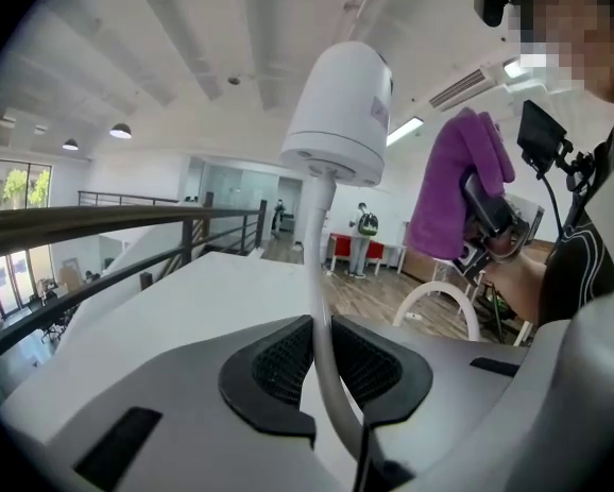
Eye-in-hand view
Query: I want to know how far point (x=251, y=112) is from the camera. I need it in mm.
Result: 3422
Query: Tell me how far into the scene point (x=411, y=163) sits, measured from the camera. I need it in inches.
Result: 149.1
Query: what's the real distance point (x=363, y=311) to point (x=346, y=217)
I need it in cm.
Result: 278.6
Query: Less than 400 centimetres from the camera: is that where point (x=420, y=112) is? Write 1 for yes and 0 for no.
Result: 1
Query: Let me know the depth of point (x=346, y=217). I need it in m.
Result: 4.289
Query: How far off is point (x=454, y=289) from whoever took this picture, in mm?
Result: 146
